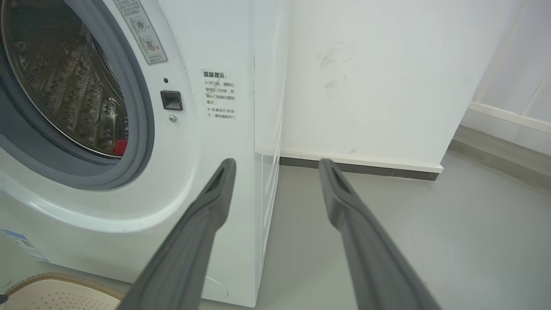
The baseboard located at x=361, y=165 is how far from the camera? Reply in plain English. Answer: About 36.6 in.
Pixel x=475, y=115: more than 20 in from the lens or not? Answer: Yes
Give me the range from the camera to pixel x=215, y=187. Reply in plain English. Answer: Depth: 3.7 in.
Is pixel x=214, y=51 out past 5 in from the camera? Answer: Yes
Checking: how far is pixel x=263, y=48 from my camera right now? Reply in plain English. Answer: Approximately 9.0 in.
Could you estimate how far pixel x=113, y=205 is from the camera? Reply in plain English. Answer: It's roughly 14.6 in from the lens.
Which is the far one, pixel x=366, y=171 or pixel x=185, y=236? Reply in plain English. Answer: Pixel x=366, y=171, it's more distant.
